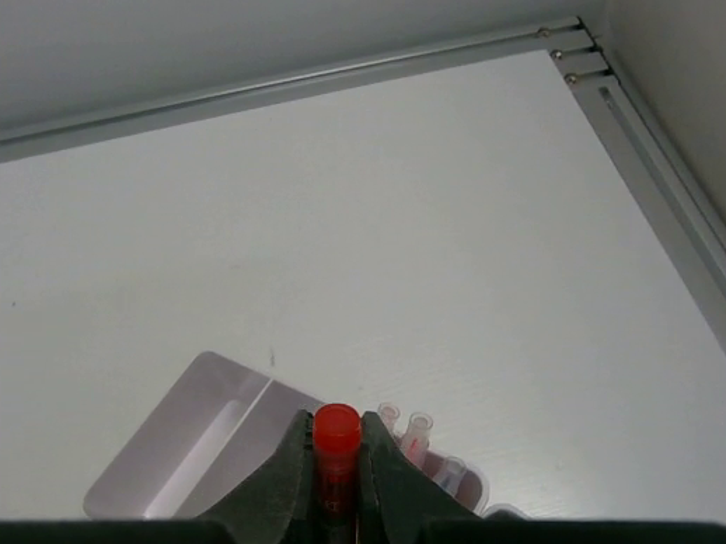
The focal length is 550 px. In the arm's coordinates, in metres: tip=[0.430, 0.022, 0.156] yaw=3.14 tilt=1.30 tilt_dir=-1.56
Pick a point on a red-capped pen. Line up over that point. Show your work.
Red-capped pen: pixel (337, 438)
Spot straight below the gripper: (357, 518)
Error right in the image: about 0.003 m
Error up in the image: about -0.015 m (measured parallel to the ground, though from here the point appears above the landing spot)
Image right, in the arm's axes = (cos(yaw), sin(yaw)) = (cos(3.14), sin(3.14)) = (-1.000, 0.002)
Image up, in the arm's axes = (-sin(yaw), cos(yaw)) = (-0.002, -1.000)
Move = error right * image right + error up * image up = 0.003 * (-1.000, 0.002) + (-0.015) * (-0.002, -1.000) = (-0.003, 0.015) m
Target = tip + move = (0.430, 0.022) + (-0.003, 0.015) = (0.427, 0.037) m
Length of the move = sqrt((-0.003)^2 + 0.015^2) = 0.015 m
Lined up before moving (within 0.02 m)? 0.015 < 0.02, so yes
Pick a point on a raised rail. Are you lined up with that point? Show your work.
Raised rail: pixel (670, 156)
Spot straight below the gripper: (357, 518)
Error right in the image: about 0.248 m
Error up in the image: about 0.264 m
Image right, in the arm's axes = (cos(yaw), sin(yaw)) = (cos(3.14), sin(3.14)) = (-1.000, 0.002)
Image up, in the arm's axes = (-sin(yaw), cos(yaw)) = (-0.002, -1.000)
Move = error right * image right + error up * image up = 0.248 * (-1.000, 0.002) + 0.264 * (-0.002, -1.000) = (-0.249, -0.264) m
Target = tip + move = (0.430, 0.022) + (-0.249, -0.264) = (0.181, -0.242) m
Length of the move = sqrt((-0.249)^2 + (-0.264)^2) = 0.363 m
Lined up (within 0.02 m)? 0.363 >= 0.02, so no
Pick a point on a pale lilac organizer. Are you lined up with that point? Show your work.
Pale lilac organizer: pixel (191, 435)
Spot straight below the gripper: (357, 518)
Error right in the image: about -0.090 m
Error up in the image: about 0.043 m
Image right, in the arm's axes = (cos(yaw), sin(yaw)) = (cos(3.14), sin(3.14)) = (-1.000, 0.002)
Image up, in the arm's axes = (-sin(yaw), cos(yaw)) = (-0.002, -1.000)
Move = error right * image right + error up * image up = -0.090 * (-1.000, 0.002) + 0.043 * (-0.002, -1.000) = (0.090, -0.043) m
Target = tip + move = (0.430, 0.022) + (0.090, -0.043) = (0.520, -0.021) m
Length of the move = sqrt(0.090^2 + (-0.043)^2) = 0.100 m
Lined up (within 0.02 m)? 0.100 >= 0.02, so no
